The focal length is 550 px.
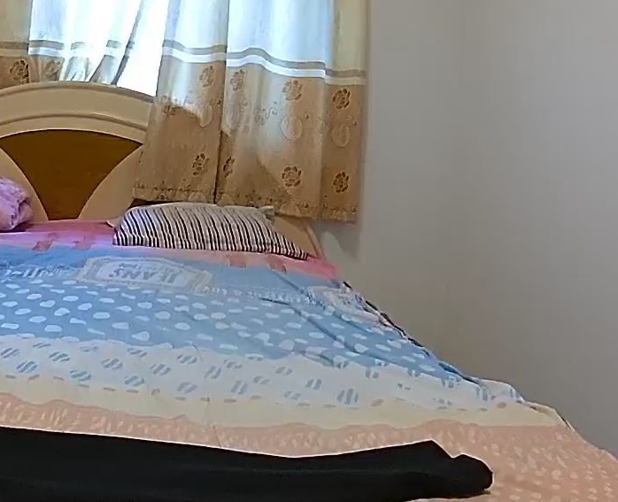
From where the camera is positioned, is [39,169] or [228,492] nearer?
[228,492]

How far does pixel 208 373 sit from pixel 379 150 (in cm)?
165.4

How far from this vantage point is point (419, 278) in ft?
7.572

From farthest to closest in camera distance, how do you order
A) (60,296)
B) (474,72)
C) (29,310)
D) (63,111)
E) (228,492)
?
(474,72)
(63,111)
(60,296)
(29,310)
(228,492)

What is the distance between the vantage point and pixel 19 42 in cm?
176.3

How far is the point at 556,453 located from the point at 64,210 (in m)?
1.829

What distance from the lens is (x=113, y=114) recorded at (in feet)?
6.147

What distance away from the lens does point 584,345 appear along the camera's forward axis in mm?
1480

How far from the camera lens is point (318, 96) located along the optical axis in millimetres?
2062

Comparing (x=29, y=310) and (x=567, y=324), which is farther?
(x=567, y=324)

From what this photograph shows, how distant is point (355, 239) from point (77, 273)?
1297 mm

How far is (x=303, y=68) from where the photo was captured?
203.2cm

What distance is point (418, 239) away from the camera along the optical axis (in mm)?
2284

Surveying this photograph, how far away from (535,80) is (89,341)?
1.692 meters

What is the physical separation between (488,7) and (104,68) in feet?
5.020

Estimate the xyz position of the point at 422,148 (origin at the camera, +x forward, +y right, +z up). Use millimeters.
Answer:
(2238, 489, 435)

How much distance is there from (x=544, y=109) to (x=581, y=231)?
1.460 feet

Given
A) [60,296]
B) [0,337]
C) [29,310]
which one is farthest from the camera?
[60,296]

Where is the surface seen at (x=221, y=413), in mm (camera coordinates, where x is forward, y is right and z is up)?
(590, -96, -184)

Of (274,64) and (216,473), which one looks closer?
(216,473)

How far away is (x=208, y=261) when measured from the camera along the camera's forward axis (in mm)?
1489

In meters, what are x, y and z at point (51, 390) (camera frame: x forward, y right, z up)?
(0.564, -0.296, -0.160)

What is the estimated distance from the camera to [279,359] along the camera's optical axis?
801 millimetres
